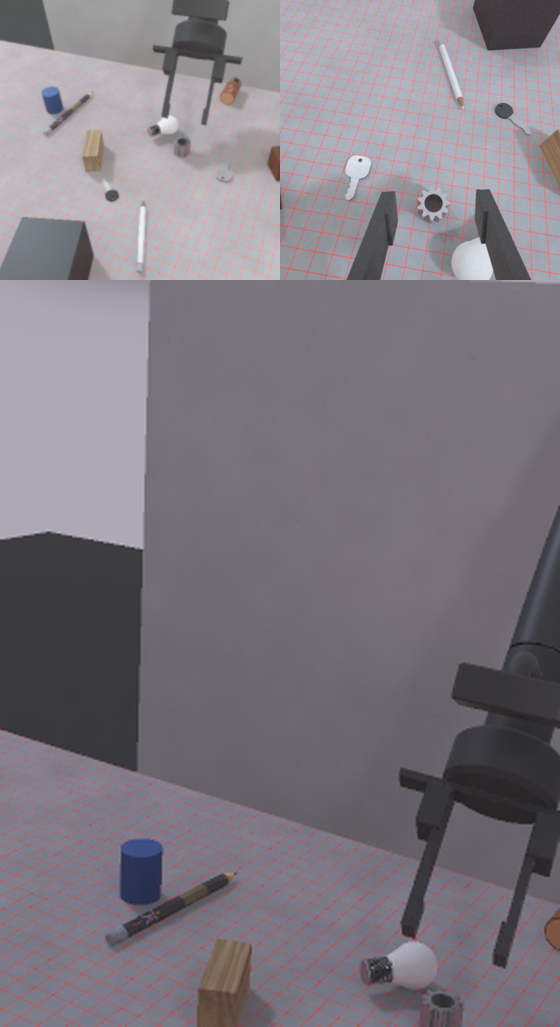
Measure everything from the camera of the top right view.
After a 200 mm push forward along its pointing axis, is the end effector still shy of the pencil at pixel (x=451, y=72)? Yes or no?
No

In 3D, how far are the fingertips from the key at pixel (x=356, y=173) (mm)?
About 94 mm from the key at pixel (x=356, y=173).

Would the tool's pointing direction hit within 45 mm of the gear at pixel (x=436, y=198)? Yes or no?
Yes

